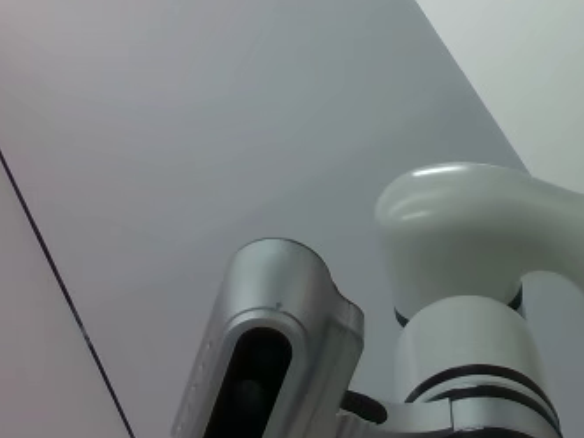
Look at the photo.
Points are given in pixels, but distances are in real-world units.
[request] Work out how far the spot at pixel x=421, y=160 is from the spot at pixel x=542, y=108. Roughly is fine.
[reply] 1.4 m
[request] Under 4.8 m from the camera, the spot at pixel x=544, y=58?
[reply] yes
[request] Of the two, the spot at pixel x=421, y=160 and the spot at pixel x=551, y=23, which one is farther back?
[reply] the spot at pixel x=551, y=23
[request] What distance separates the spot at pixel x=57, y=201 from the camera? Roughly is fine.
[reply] 1.0 m
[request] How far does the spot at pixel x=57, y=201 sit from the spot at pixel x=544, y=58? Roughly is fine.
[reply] 1.5 m
